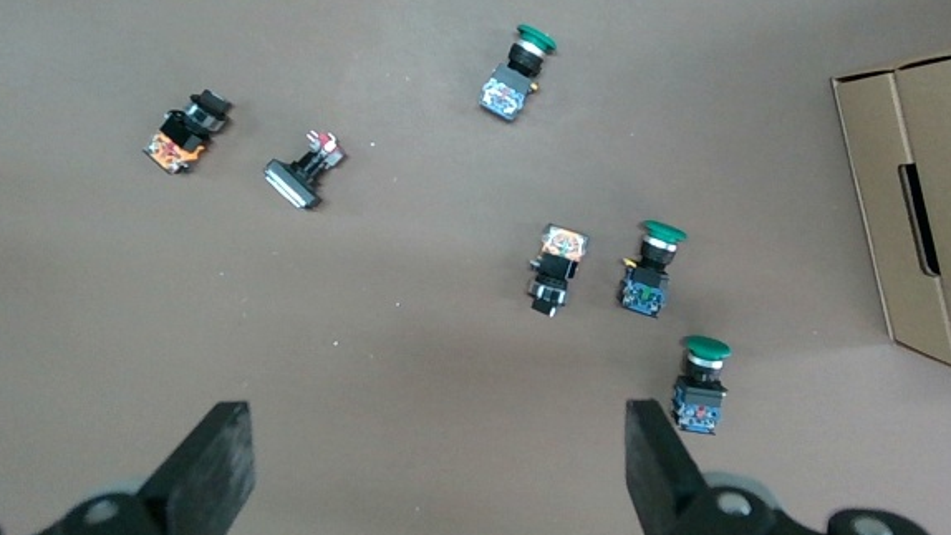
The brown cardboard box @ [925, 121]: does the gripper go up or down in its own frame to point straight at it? To aim directly at the brown cardboard box @ [925, 121], the end effector must shift, in its own frame, up.
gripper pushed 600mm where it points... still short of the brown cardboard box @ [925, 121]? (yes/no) No.
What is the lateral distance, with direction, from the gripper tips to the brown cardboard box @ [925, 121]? The TCP must translate sideways to align with the brown cardboard box @ [925, 121], by 12.9in right.
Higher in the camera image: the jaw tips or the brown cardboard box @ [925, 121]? In the camera image, the brown cardboard box @ [925, 121] appears higher than the jaw tips.
